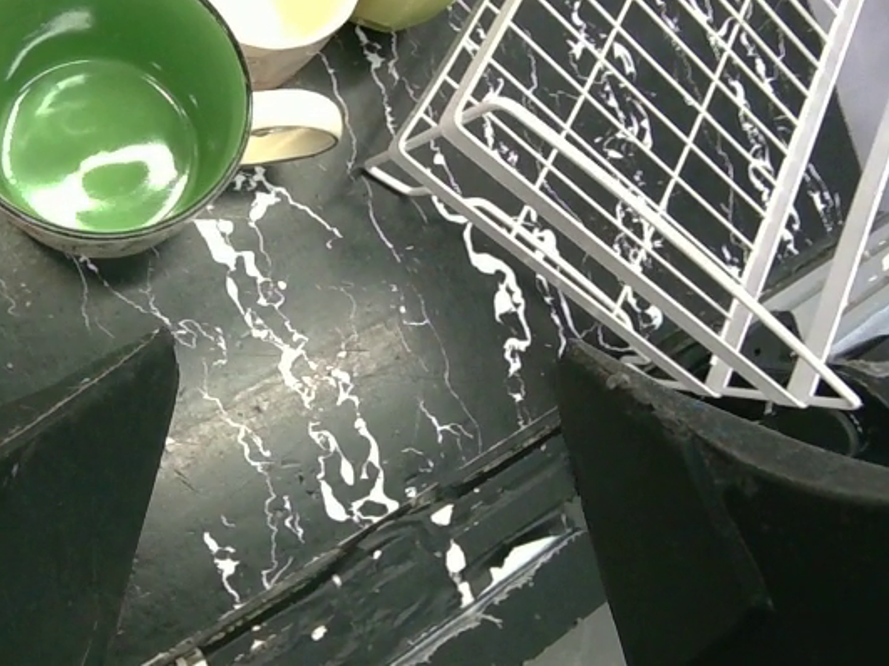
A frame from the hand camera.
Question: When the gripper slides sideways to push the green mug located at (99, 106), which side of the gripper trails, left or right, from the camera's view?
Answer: right

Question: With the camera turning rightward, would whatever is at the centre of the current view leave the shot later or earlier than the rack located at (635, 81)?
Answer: earlier

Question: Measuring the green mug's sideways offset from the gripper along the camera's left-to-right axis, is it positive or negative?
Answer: negative

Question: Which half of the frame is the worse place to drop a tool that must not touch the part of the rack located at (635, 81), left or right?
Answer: right

